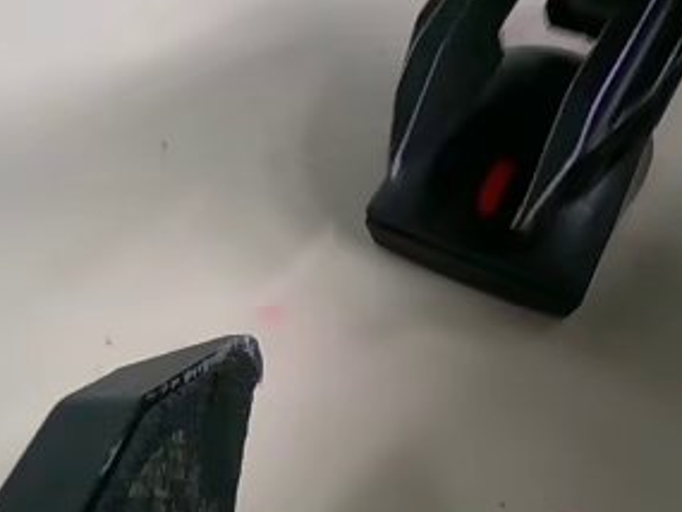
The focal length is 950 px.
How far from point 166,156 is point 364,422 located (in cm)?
10.4

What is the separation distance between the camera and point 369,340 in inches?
8.43

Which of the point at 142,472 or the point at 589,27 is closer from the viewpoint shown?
the point at 142,472

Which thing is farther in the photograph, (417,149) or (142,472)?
(417,149)

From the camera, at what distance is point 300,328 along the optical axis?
21.6cm

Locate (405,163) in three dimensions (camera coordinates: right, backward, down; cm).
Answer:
(1.6, -23.0, -2.2)

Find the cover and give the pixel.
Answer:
(510, 173)

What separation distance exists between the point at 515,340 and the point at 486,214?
0.032 meters

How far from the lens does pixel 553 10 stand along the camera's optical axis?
0.248 metres

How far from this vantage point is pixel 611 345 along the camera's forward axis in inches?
8.62

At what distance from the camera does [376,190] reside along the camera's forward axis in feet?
0.847

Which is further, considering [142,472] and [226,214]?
[226,214]

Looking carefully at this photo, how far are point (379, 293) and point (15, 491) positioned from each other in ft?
0.528

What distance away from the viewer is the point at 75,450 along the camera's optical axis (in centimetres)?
7.3

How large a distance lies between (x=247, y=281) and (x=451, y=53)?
0.239ft

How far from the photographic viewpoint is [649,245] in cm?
25.1

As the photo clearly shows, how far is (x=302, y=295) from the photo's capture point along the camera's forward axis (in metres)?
0.225

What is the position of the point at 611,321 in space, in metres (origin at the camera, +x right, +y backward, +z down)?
(0.067, -0.225, 0.016)
